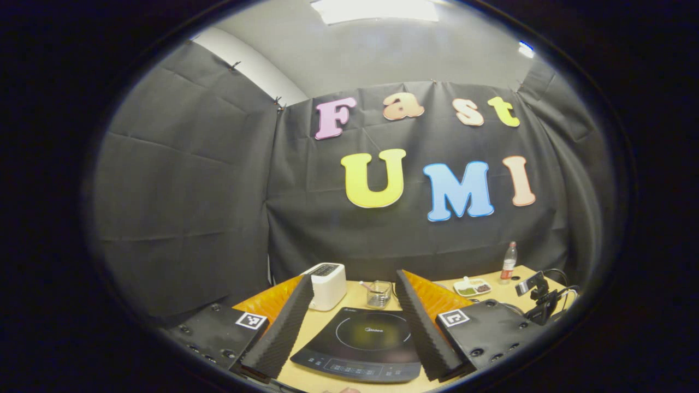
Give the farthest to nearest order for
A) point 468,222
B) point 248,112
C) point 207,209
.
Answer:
1. point 248,112
2. point 468,222
3. point 207,209

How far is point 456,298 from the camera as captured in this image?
8.2 cm

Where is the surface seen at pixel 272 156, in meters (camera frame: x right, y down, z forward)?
(-0.548, -0.346, 1.128)

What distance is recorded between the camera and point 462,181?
2.584 ft

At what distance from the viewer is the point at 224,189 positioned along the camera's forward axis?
0.74 m

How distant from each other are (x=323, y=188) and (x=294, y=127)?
1.983ft

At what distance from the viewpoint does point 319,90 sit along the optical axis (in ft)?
8.10

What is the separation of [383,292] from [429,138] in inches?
36.21

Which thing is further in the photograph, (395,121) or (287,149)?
(287,149)

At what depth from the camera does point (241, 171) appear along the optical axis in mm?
866

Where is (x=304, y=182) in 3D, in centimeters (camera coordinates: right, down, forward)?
(-27.4, -12.3, 104.1)

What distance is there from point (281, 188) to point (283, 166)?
0.18 meters

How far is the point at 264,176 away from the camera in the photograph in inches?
41.05

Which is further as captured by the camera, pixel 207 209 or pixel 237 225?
pixel 237 225

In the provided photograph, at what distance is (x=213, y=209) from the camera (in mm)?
661

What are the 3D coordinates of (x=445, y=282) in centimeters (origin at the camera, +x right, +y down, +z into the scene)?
(50.4, 49.4, 72.1)

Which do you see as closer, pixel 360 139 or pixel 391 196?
pixel 391 196

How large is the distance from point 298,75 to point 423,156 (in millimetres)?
2671

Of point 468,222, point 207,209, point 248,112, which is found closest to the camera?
point 207,209

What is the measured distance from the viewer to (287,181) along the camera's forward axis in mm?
1068

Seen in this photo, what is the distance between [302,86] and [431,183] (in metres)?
2.91

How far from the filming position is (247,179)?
2.961 ft

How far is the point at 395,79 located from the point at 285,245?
2.84m
